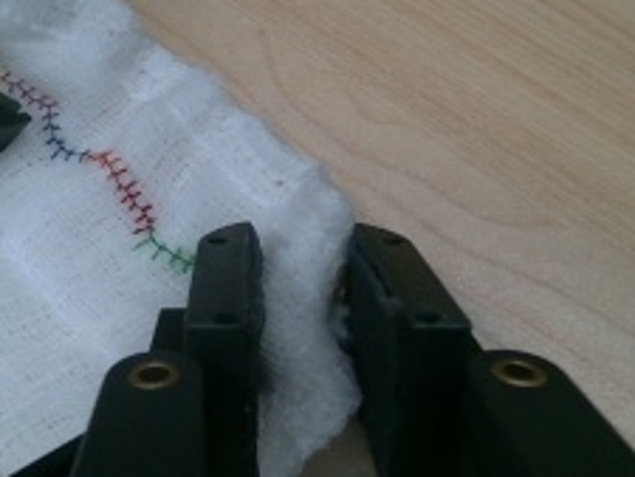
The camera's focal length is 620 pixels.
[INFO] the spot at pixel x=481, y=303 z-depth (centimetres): 12
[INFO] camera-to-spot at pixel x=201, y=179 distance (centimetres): 10
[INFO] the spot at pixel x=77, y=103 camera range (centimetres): 11
